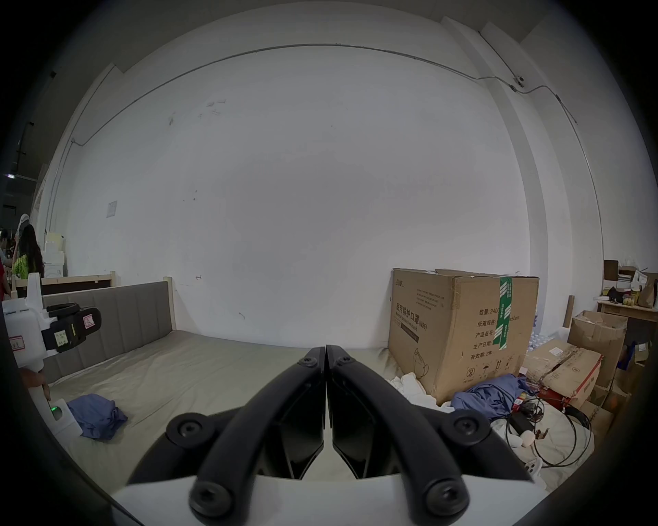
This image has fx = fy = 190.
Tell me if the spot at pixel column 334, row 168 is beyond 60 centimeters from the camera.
Yes
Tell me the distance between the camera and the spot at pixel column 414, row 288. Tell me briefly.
81.9 centimeters from the camera.
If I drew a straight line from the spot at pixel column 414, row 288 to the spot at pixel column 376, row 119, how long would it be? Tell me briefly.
Around 118.4 centimeters.
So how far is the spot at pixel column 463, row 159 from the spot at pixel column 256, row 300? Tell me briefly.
About 179.1 centimeters, straight-line.
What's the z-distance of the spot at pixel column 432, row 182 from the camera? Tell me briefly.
About 112.0 centimeters from the camera.
